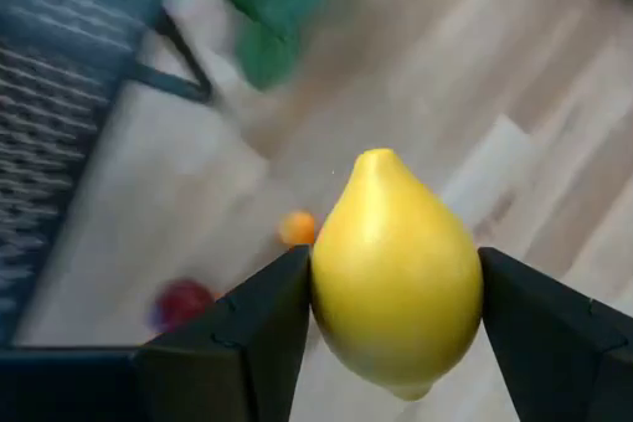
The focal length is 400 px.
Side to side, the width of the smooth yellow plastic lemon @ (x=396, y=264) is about 44 millimeters.
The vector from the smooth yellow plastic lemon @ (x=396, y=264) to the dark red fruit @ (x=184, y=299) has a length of 255 millimeters.
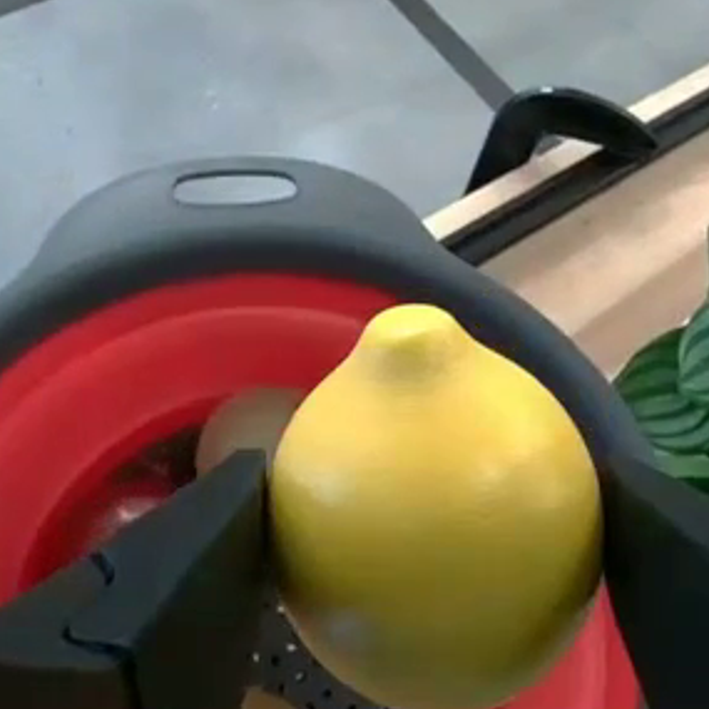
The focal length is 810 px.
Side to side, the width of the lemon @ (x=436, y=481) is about 41 millimeters.
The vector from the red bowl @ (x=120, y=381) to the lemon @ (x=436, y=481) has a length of 160 millimeters.
